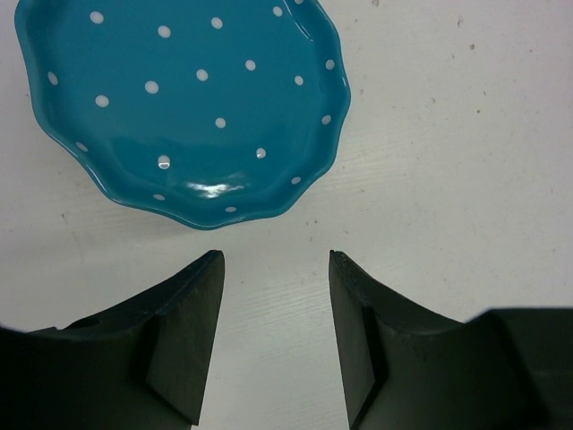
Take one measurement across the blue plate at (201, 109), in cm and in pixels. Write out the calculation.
True size ≈ 18.5 cm
Opposite edges: (35, 114), (345, 114)
Size in the image = 345 - 35 = 310 px
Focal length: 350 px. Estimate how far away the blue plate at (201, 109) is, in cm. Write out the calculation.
Depth = focal length × true size / size in the image = 350 × 18.5 / 310 = 20.9 cm
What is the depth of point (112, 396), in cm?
6.1
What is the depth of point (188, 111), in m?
0.216
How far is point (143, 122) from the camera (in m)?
0.205
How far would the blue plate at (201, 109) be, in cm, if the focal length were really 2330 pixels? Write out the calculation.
Depth = focal length × true size / size in the image = 2330 × 18.5 / 310 = 139.0 cm
